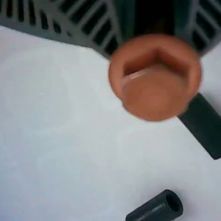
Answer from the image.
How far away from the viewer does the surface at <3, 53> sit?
244 millimetres
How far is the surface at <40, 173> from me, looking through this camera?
207 millimetres
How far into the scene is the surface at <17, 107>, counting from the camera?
226 millimetres
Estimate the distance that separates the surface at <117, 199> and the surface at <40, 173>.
84 millimetres
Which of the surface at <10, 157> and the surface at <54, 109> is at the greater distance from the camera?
the surface at <54, 109>
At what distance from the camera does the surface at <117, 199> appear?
220 millimetres
